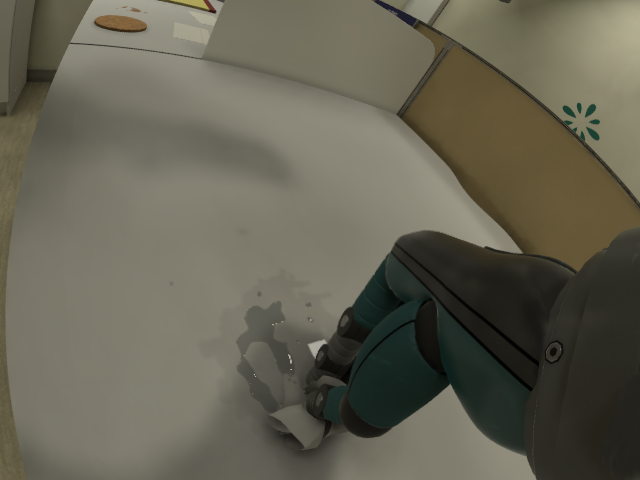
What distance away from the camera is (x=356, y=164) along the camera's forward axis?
41.2 cm

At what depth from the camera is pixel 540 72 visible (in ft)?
4.66

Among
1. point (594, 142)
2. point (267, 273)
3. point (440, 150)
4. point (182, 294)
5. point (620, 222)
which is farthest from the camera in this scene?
point (594, 142)

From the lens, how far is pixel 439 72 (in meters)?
0.67

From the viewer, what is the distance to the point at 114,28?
14.74 inches

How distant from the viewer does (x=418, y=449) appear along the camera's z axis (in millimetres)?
173

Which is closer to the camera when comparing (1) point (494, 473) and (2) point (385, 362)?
(2) point (385, 362)

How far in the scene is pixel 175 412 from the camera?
0.13 meters

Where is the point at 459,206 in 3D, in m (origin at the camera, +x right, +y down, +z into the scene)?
(0.234, -0.056, 0.511)

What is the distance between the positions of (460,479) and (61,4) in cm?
220.7

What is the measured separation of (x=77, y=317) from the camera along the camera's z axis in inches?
5.16

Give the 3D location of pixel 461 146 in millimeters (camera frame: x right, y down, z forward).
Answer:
(313, -207, 656)

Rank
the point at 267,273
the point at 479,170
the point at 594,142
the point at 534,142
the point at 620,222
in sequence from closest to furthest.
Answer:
the point at 267,273, the point at 620,222, the point at 534,142, the point at 479,170, the point at 594,142

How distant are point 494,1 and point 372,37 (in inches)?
73.23

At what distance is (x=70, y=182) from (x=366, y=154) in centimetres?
37.5

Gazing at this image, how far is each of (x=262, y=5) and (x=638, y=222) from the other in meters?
0.73

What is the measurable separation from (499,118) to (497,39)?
160.6 centimetres

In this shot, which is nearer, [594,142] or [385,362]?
[385,362]

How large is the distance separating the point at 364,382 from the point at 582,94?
2017mm

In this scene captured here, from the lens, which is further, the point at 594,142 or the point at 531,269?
the point at 594,142

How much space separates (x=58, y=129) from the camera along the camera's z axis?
7.89 inches

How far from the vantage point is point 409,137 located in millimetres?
653

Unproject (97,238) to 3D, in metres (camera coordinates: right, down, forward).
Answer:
(-0.135, -0.001, 0.166)
